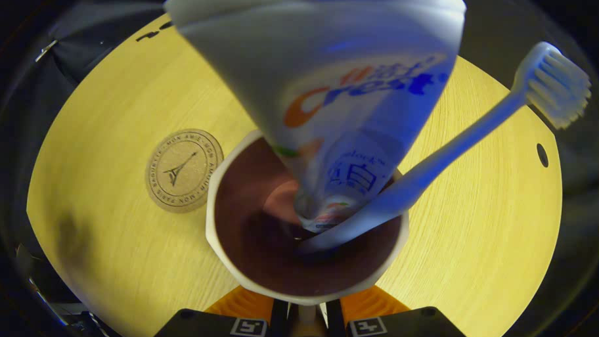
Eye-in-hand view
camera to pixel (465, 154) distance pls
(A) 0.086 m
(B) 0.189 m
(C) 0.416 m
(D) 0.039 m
B
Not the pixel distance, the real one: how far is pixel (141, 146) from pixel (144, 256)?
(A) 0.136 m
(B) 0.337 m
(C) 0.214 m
A
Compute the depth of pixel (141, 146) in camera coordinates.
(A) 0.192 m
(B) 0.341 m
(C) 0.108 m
A
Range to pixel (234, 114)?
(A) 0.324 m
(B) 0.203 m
B
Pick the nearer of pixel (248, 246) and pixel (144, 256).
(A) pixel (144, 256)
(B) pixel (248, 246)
B
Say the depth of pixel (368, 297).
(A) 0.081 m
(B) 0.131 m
A
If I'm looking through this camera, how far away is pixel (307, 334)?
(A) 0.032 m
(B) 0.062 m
B
